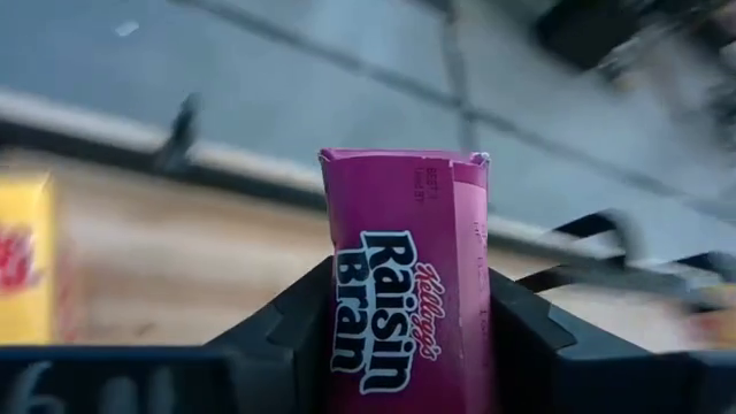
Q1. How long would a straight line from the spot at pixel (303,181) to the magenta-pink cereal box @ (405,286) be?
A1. Somewhere around 29.6 cm.

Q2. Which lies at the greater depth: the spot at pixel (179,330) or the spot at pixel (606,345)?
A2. The spot at pixel (179,330) is more distant.

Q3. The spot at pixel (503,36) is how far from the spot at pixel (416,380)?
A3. It comes to 341.8 cm.

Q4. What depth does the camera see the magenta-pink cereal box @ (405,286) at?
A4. 7.3 cm.

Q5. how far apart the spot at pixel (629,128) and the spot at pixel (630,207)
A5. approx 110.9 cm

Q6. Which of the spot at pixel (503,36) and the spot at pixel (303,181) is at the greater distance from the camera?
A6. The spot at pixel (503,36), I'd say.

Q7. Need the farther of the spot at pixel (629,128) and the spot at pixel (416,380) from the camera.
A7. It's the spot at pixel (629,128).

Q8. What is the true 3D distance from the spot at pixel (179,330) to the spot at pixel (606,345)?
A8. It's about 27.7 cm.

